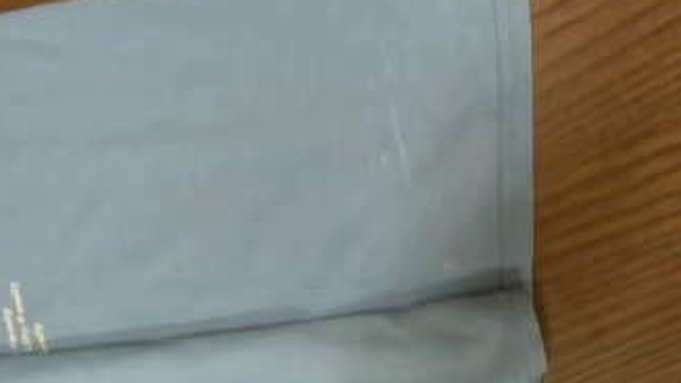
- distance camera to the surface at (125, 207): 34cm
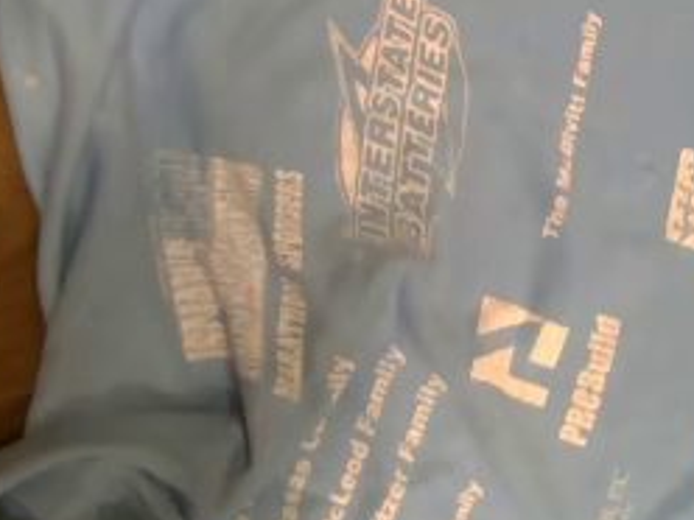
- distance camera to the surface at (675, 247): 40cm
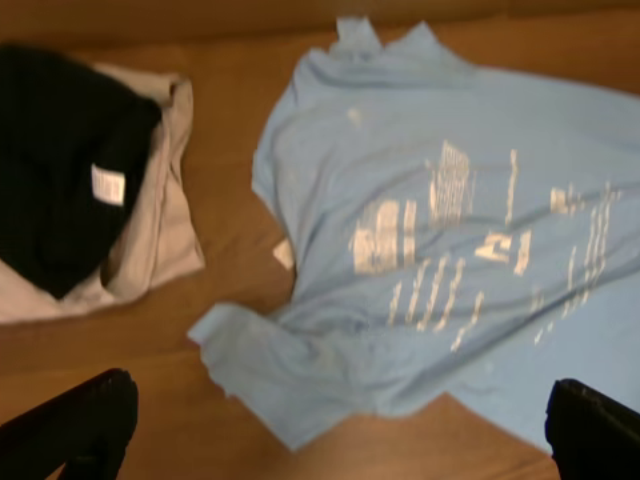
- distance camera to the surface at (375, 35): 56cm
